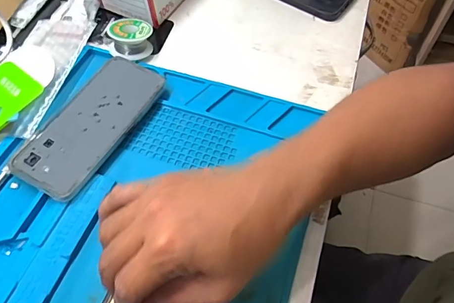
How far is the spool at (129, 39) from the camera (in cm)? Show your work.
Edges: (105, 31), (153, 31)
Actual span ≈ 6.0 cm
Span in the image = 153 - 105 = 48 px
Focal length ≈ 400 px
Distance = focal length * actual span / span in the image = 400 * 6.0 / 48 = 50.0 cm
